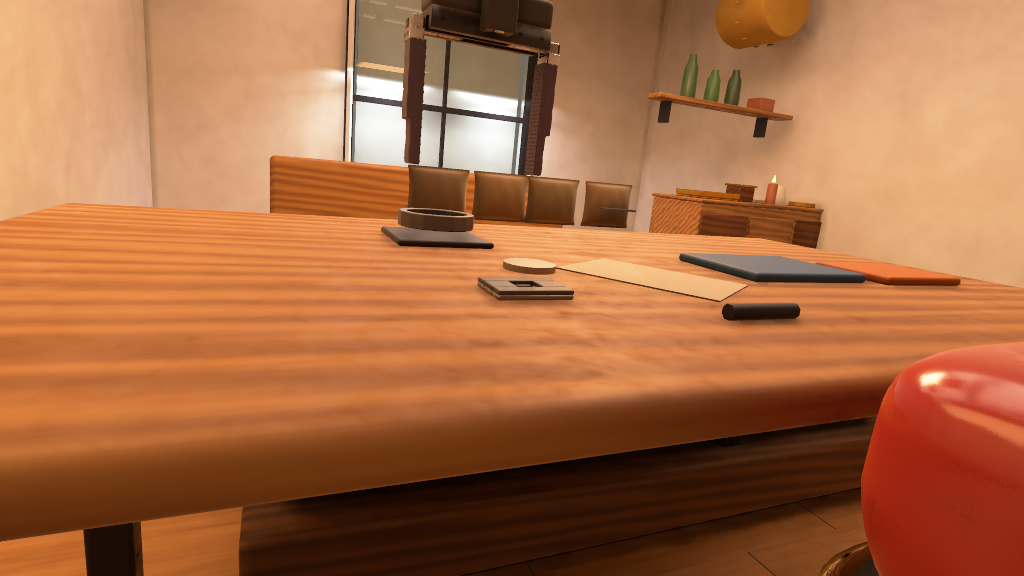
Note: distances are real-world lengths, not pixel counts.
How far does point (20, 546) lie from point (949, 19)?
15.936 ft

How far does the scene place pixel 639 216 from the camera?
242.77 inches

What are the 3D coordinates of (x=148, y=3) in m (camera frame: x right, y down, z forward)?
(-2.730, -2.137, 4.078)

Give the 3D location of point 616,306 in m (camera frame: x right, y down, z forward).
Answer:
(0.098, 0.017, 0.508)

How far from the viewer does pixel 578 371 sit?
33.0 centimetres

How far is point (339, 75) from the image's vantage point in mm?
4696

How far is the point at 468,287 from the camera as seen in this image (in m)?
0.528

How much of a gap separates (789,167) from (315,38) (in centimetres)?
404.7

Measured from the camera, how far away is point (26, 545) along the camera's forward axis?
3.877 feet

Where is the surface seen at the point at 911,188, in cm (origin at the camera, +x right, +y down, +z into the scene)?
(259.8, -64.7, 353.1)

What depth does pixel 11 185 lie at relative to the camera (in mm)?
2040

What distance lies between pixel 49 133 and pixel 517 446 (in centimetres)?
302.9

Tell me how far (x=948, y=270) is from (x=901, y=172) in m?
0.710

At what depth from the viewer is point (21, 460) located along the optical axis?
0.194 m

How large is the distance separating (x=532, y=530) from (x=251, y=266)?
0.904 m

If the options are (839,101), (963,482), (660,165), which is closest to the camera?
(963,482)

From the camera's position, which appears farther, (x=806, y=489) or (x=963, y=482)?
(x=806, y=489)

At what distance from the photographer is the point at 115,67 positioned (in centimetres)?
336.4

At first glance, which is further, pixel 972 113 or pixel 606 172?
pixel 606 172

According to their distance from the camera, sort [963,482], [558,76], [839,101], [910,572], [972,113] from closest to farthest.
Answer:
[963,482]
[910,572]
[972,113]
[839,101]
[558,76]

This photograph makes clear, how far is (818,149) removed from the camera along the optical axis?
162.81 inches

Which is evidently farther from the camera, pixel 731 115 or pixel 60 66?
pixel 731 115

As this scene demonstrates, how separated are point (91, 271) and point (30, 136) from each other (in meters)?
2.442
